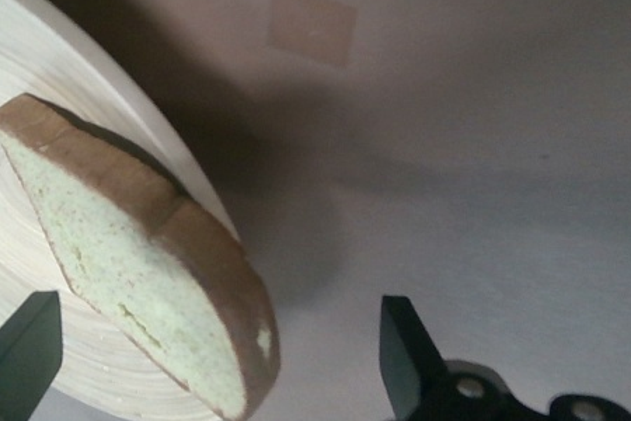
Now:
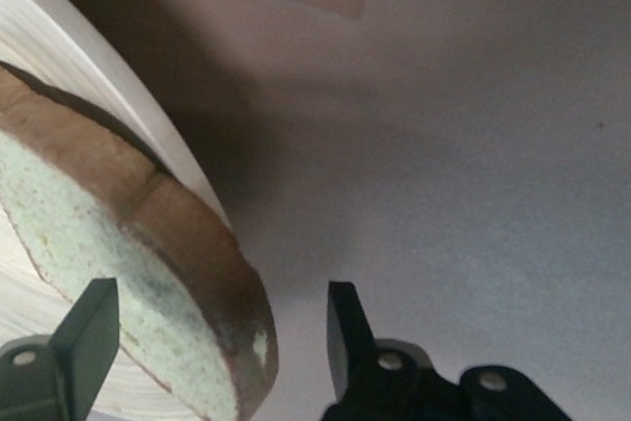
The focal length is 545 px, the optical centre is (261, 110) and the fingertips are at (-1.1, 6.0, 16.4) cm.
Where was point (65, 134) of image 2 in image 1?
[103, 163]
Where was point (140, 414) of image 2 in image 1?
[159, 418]
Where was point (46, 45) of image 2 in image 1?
[86, 88]
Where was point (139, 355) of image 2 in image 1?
[160, 357]
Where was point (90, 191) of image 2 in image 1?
[125, 210]
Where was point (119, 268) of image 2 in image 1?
[147, 276]
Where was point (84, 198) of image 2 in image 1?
[120, 216]
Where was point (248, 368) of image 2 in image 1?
[254, 359]
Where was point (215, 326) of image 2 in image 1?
[226, 322]
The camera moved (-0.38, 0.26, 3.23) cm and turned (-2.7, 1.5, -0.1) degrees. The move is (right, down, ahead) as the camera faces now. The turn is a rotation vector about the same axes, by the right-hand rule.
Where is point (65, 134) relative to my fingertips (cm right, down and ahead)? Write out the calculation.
Match in image 1: (103, 163)
Lens distortion: small
Without the rotation = (103, 163) rotated by (2.7, -1.5, 0.1) degrees = (88, 137)
Shift in x = 88 − 65 = 23 px
Pixels from centre = 88 − 261 = -173 px
Depth = (focal length × move right − pixels from centre × move ahead) / shift = (545 × (-0.38) − (-173) × 3.23) / 23 = (-207.1 − (-558.79)) / 23 = 351.69 / 23 = 15.3 cm
Right of the camera = (x − centre x) × depth / focal length = (65 − 261) × 15.3 / 545 = -5.5 cm
Down from the camera = (y − centre y) × depth / focal length = (134 − 110) × 15.3 / 545 = 0.7 cm
Offset = (right, down, depth) − fingertips = (-5.5, 0.7, 15.3) − (-1.1, 6.0, 16.4) = (-4.4, -5.3, -1.1) cm
Between the fingers? no
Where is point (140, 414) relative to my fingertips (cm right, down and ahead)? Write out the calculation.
Match in image 1: (159, 418)
Lens distortion: small
Without the rotation = (159, 418) rotated by (2.7, -1.5, 0.1) degrees = (146, 386)
Shift in y = 386 − 414 = -28 px
Pixels from centre = 386 − 110 = 276 px
Depth = (focal length × move down − pixels from centre × move ahead) / shift = (545 × 0.26 − 276 × 3.23) / (-28) = (141.7 − 891.48) / (-28) = -749.78 / (-28) = 26.8 cm
Right of the camera ≈ -6.0 cm
Down from the camera ≈ 15.1 cm
Offset = (right, down, depth) − fingertips = (-6.0, 15.1, 26.8) − (-1.1, 6.0, 16.4) = (-4.9, 9.1, 10.4) cm
Between the fingers? no
